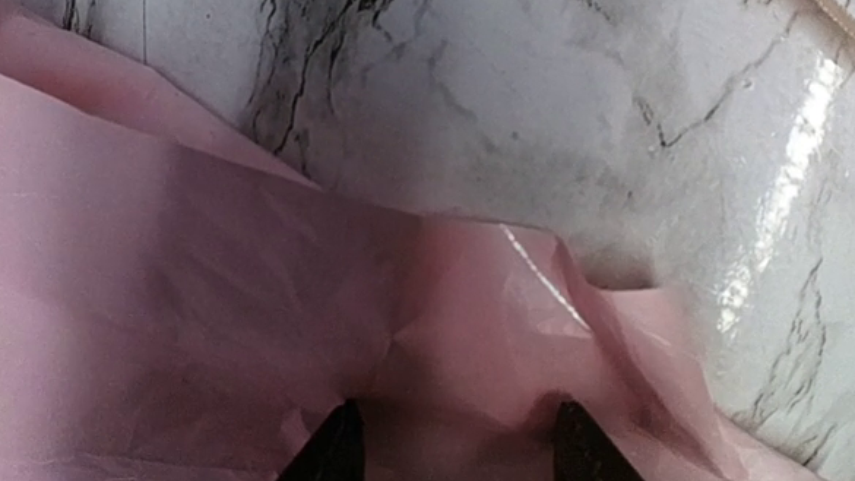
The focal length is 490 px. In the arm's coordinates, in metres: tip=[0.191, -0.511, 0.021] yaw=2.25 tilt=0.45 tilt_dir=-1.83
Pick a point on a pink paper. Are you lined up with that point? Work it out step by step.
Pink paper: at (183, 303)
Spot straight below the gripper: (462, 420)
Offset right in the image ≈ -0.066 m
Offset up in the image ≈ 0.021 m
Image right, in the arm's axes = (cos(yaw), sin(yaw)) = (cos(2.25), sin(2.25)) = (-0.628, 0.778)
Image up, in the arm's axes = (-sin(yaw), cos(yaw)) = (-0.778, -0.628)
Move = offset right · image right + offset up · image up = -0.066 · (-0.628, 0.778) + 0.021 · (-0.778, -0.628) = (0.025, -0.065) m
Target = tip + move = (0.191, -0.511) + (0.025, -0.065) = (0.216, -0.576) m
Distance to move = √(0.025² + (-0.065)²) = 0.070 m
Lined up (within 0.02 m)? 0.070 ≥ 0.02, so no
